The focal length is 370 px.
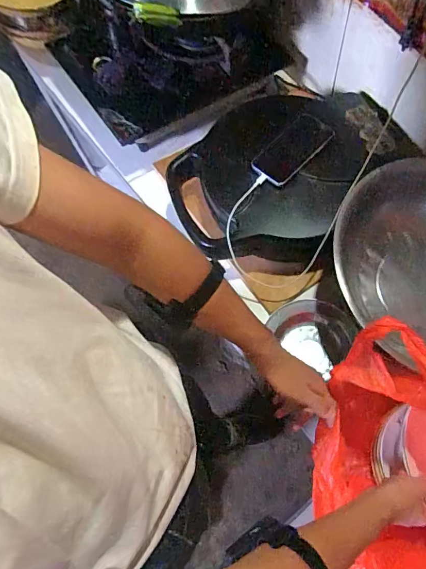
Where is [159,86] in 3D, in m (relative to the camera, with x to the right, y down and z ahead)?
(-0.084, -0.397, 0.882)

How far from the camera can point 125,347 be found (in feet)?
1.323

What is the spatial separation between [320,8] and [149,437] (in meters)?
0.853

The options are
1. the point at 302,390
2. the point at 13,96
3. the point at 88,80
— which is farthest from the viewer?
the point at 88,80

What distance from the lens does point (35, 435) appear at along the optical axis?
0.277 m

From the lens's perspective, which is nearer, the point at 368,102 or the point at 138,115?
the point at 368,102

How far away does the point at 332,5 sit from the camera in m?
0.758

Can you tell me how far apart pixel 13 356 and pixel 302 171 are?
569mm

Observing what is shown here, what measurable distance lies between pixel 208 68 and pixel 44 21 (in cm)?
34.0

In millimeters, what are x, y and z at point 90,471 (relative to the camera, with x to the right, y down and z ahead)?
(-92, 156, 314)

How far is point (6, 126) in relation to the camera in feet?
1.060

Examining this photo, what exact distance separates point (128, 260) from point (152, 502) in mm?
257

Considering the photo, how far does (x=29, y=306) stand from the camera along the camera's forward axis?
12.45 inches

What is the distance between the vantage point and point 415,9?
2.006 ft

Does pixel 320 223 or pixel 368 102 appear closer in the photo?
pixel 320 223

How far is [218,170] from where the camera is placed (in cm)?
73.5

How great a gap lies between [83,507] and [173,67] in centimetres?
83.7

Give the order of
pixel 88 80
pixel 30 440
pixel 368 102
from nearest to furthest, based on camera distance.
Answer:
pixel 30 440 < pixel 368 102 < pixel 88 80

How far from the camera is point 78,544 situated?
341 millimetres

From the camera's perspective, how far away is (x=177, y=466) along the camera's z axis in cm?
42.6

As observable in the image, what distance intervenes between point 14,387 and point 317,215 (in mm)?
541

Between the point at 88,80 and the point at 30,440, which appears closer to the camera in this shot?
the point at 30,440

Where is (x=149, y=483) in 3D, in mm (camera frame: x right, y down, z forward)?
(-59, 210, 384)
